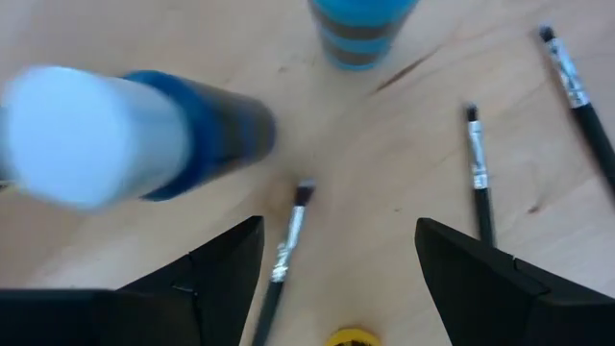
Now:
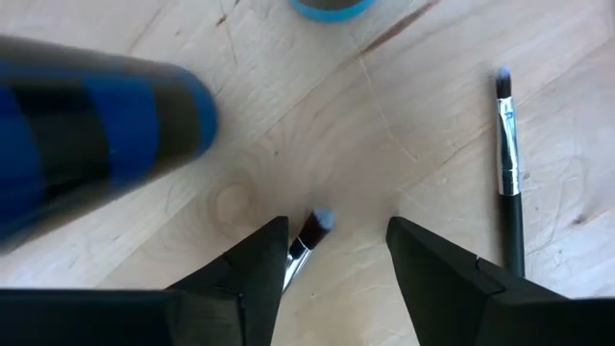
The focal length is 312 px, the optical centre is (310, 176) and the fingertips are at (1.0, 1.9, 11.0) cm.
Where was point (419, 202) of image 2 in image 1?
[416, 192]
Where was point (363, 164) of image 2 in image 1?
[376, 165]
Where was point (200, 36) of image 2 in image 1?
[268, 78]
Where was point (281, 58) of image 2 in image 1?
[321, 93]
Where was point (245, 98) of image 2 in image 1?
[295, 118]
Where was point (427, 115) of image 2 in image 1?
[421, 132]
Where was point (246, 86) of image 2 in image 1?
[296, 110]
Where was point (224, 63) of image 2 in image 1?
[283, 96]
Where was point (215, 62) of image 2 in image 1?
[277, 95]
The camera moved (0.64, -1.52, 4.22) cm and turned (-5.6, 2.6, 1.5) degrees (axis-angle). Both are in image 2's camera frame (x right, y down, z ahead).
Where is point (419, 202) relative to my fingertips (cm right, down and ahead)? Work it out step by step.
Match in image 1: (416, 192)
Lens distortion: small
With the camera's turn undone = (416, 192) rotated by (5.6, -2.6, -1.5) degrees = (400, 159)
Shift in y = 159 - 202 = -43 px
Pixels from centre = 159 - 176 = -17 px
Depth = (focal length * move down - pixels from centre * move ahead) / shift = (312 * (-1.52) - (-17) * 4.22) / (-43) = (-474.24 - (-71.74)) / (-43) = -402.5 / (-43) = 9.4 cm
Right of the camera = (x - centre x) * depth / focal length = (419 - 310) * 9.4 / 312 = 3.3 cm
Down from the camera = (y - centre y) * depth / focal length = (202 - 176) * 9.4 / 312 = 0.8 cm
Offset = (right, down, depth) - fingertips = (3.3, 0.8, 9.4) - (1.0, 1.9, 11.0) = (2.3, -1.1, -1.6) cm
If I closed now, would that point be between the fingertips? maybe
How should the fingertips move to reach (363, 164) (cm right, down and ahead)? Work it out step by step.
Match in image 1: (376, 165)
Lens distortion: small
With the camera's turn undone = (376, 165) rotated by (5.6, -2.6, -1.5) degrees = (361, 133)
Shift in y = 133 - 164 = -31 px
Pixels from centre = 133 - 176 = -43 px
Depth = (focal length * move down - pixels from centre * move ahead) / shift = (312 * (-1.52) - (-43) * 4.22) / (-31) = (-474.24 - (-181.46)) / (-31) = -292.78 / (-31) = 9.4 cm
Right of the camera = (x - centre x) * depth / focal length = (363 - 310) * 9.4 / 312 = 1.6 cm
Down from the camera = (y - centre y) * depth / focal length = (164 - 176) * 9.4 / 312 = -0.4 cm
Offset = (right, down, depth) - fingertips = (1.6, -0.4, 9.4) - (1.0, 1.9, 11.0) = (0.6, -2.3, -1.6) cm
If I closed now, would that point be between the fingertips? no
